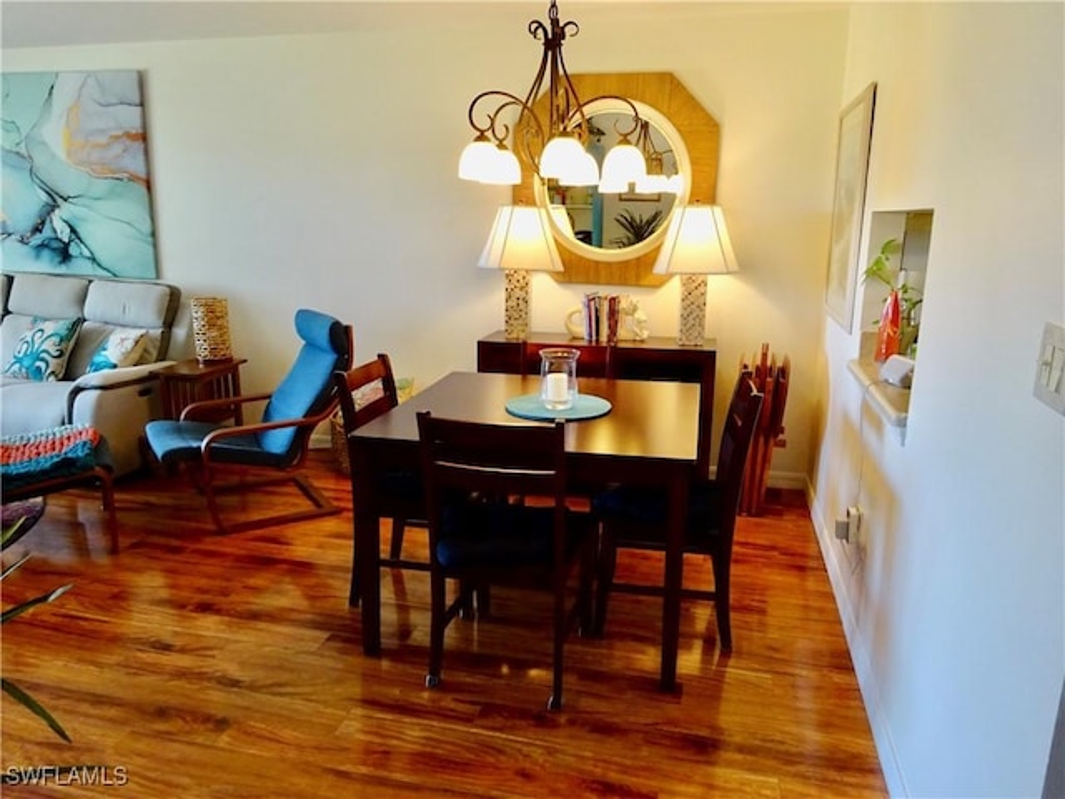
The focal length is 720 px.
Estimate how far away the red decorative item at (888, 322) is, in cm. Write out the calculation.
Edges: (892, 290), (885, 360)
Actual span: about 22.1 cm
Apparent span = sqrt((892 - 885)^2 + (360 - 290)^2) = 70 px
Depth = focal length * actual span / apparent span = 720 * 22.1 / 70 = 227.3 cm
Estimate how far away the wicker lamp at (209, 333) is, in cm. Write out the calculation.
Edges: (208, 296), (214, 361)
Actual span: about 37.0 cm
Apparent span = sqrt((214 - 208)^2 + (361 - 296)^2) = 65 px
Depth = focal length * actual span / apparent span = 720 * 37.0 / 65 = 409.8 cm
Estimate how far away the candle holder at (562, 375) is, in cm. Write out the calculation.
Edges: (558, 347), (558, 411)
Actual span: about 21.8 cm
Apparent span = 411 - 347 = 64 px
Depth = focal length * actual span / apparent span = 720 * 21.8 / 64 = 245.2 cm
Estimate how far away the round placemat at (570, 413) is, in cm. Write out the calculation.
Edges: (505, 408), (612, 407)
Actual span: about 36.3 cm
Apparent span = sqrt((612 - 505)^2 + (408 - 407)^2) = 107 px
Depth = focal length * actual span / apparent span = 720 * 36.3 / 107 = 244.3 cm
